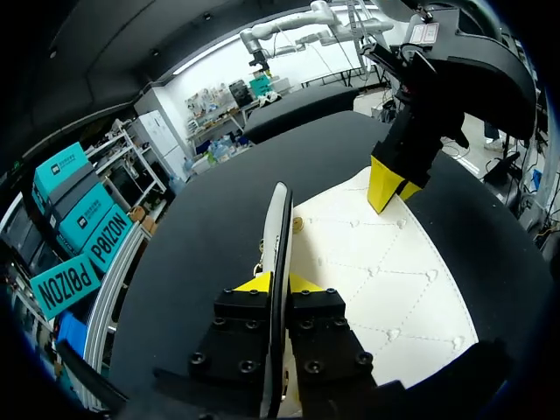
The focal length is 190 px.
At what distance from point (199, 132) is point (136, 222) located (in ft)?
13.93

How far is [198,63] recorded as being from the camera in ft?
11.41

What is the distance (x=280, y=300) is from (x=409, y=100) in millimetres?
147

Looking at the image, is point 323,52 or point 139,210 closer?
point 139,210

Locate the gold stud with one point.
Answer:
[298, 226]

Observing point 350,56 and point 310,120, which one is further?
point 350,56

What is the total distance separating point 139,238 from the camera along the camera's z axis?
72.6 cm

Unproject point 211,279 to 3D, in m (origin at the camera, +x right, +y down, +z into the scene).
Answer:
(-0.093, 0.097, 0.228)

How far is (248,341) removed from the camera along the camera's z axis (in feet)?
0.19

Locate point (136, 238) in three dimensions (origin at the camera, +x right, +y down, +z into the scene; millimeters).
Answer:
(-708, 149, 703)

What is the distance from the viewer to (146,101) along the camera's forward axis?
339.8 centimetres

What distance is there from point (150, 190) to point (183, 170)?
105.4 centimetres

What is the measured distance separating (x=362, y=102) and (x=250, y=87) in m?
2.70

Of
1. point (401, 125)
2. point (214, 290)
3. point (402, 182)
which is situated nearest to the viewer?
point (401, 125)

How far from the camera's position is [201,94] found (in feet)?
13.29

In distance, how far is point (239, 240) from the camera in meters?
0.27

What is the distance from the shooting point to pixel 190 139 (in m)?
4.24

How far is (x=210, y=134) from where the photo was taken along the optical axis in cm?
429.6
